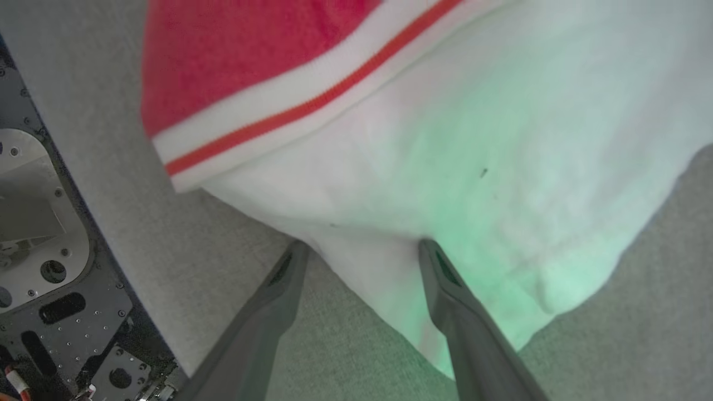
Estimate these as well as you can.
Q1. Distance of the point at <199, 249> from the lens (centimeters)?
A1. 10.1 cm

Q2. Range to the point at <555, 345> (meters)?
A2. 0.107 m

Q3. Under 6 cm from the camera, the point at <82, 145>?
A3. no

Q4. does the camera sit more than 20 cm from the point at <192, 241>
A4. no

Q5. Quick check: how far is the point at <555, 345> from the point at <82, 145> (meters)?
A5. 0.195 m

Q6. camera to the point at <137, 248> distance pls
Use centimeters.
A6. 10.2 cm

